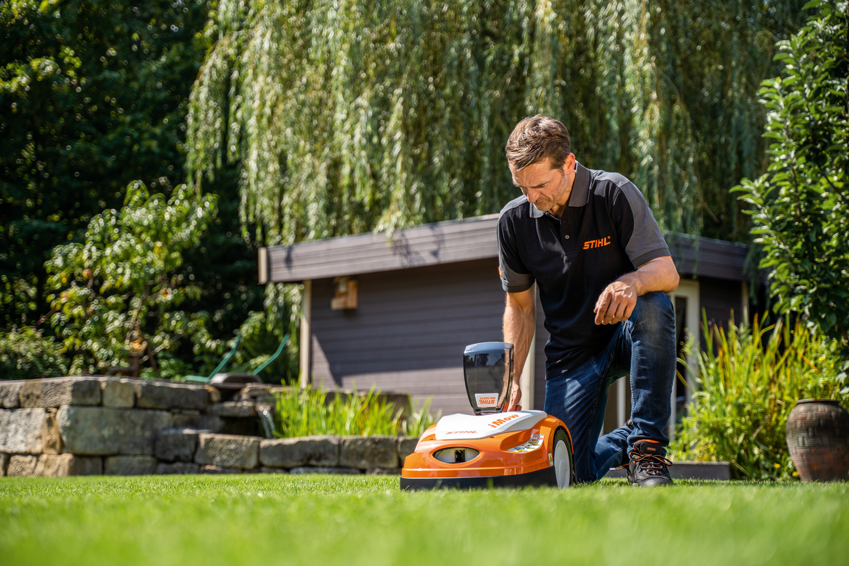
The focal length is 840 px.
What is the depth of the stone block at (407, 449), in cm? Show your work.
Opposite edges: (402, 436), (402, 467)
Real span ~ 22.7 cm
Apparent span = 467 - 436 = 31 px
Distance from the camera = focal length * real span / apparent span = 840 * 22.7 / 31 = 615.1 cm
